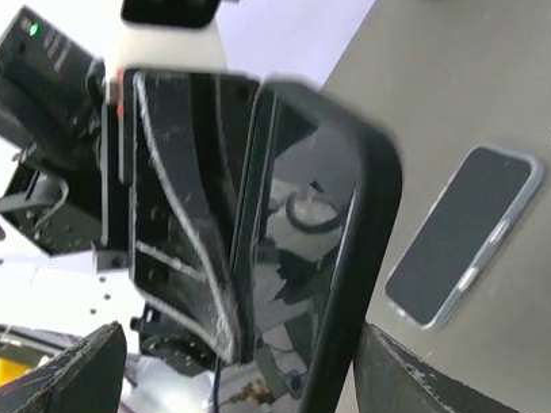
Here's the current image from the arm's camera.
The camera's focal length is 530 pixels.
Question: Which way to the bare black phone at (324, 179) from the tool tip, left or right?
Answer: right

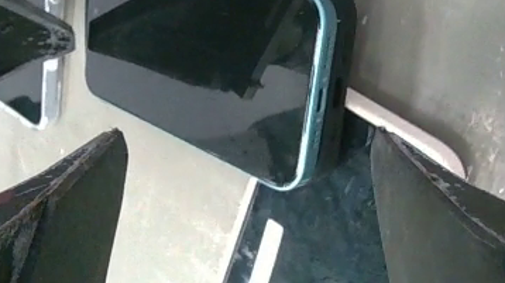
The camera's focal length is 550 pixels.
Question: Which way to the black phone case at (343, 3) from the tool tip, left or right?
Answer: right

